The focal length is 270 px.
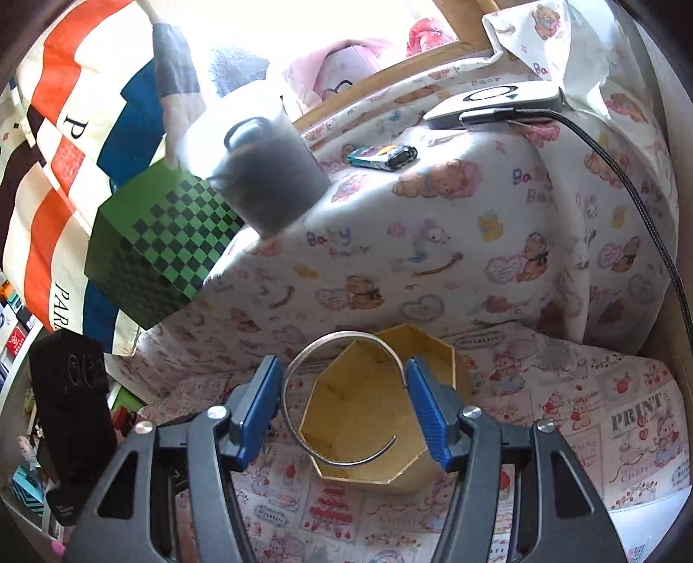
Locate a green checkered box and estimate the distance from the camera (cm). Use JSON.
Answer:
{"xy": [164, 242], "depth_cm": 20.6}

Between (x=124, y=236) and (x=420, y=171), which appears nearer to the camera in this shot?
(x=420, y=171)

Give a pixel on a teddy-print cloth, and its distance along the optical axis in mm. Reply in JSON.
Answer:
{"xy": [433, 259], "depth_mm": 159}

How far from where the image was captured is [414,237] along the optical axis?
0.15 metres

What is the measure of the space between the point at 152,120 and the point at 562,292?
398mm

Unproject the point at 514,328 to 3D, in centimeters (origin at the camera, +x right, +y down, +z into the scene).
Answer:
(13.9, 3.0, 18.4)

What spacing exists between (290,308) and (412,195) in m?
0.15

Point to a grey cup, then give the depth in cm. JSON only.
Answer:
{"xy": [269, 177], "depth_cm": 16.8}

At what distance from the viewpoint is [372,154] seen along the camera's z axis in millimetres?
163

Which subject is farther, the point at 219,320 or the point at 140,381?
the point at 140,381

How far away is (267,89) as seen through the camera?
14.5 centimetres

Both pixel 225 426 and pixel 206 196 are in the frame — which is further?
pixel 206 196

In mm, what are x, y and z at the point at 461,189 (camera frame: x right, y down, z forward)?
(62, -55, 124)

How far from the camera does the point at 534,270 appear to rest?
0.495ft

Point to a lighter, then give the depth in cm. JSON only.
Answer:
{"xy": [381, 156], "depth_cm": 15.1}

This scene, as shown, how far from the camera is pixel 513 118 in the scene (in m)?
0.10

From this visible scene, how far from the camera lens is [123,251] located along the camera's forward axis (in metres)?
0.18

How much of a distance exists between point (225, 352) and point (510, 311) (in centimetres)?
33.7

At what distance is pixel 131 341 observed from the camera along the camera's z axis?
32.2 centimetres

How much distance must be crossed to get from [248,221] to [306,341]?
130 millimetres

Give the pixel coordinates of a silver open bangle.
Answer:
[346, 338]

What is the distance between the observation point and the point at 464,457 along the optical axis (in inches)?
2.27
